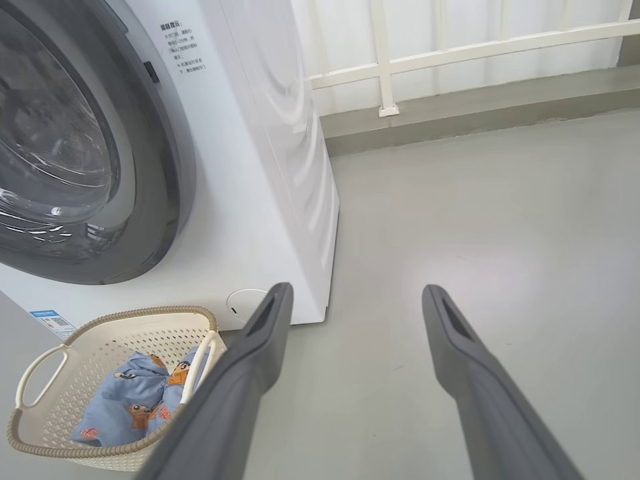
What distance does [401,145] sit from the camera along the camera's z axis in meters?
1.11

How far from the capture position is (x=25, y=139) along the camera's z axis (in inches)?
18.88

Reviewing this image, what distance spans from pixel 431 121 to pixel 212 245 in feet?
2.82

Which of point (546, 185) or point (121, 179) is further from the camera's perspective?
point (546, 185)

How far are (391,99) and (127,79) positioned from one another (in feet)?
3.19

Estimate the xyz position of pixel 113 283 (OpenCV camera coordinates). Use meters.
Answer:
(-0.344, 0.073, 0.576)

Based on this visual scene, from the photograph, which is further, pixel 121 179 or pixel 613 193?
pixel 613 193

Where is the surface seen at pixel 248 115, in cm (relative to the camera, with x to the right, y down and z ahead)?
(-8.1, -14.2, 38.3)

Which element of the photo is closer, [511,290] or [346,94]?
[511,290]

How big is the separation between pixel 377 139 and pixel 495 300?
2.360 ft

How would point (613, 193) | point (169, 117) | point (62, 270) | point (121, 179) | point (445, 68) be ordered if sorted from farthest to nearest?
1. point (445, 68)
2. point (613, 193)
3. point (62, 270)
4. point (121, 179)
5. point (169, 117)

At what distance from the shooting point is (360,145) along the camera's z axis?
1.13 m

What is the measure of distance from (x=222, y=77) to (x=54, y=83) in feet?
0.76

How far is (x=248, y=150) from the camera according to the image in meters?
0.39

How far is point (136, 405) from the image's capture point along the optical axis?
50.6 cm

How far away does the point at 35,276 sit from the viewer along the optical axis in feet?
1.92

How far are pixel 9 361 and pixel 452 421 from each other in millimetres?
938

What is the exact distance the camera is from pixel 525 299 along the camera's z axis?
1.785ft

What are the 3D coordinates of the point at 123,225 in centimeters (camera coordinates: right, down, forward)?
(-25.7, -2.0, 45.2)

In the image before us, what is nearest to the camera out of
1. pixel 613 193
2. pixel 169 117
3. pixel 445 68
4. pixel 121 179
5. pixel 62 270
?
pixel 169 117

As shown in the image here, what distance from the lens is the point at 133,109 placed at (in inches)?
13.51

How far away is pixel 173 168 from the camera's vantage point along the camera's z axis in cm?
37.0

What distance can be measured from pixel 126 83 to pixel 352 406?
1.594 feet
